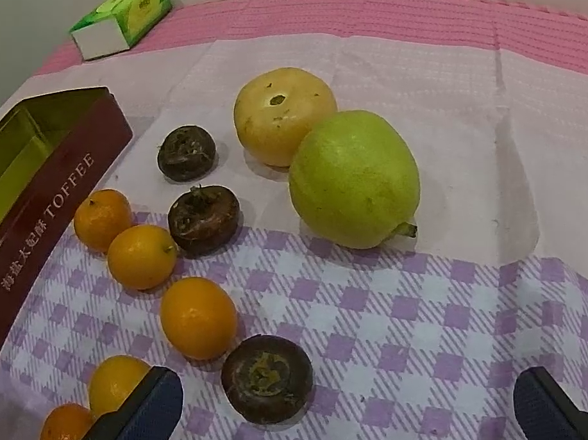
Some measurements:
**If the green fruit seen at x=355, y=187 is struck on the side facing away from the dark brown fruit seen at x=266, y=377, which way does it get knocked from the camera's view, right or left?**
left

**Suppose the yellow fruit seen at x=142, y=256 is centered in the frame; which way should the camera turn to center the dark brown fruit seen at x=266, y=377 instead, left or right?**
right

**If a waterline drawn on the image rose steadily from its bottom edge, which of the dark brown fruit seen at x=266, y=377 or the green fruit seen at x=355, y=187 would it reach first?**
the dark brown fruit

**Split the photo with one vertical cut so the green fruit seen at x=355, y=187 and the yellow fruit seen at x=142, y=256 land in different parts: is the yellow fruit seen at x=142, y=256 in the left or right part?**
left

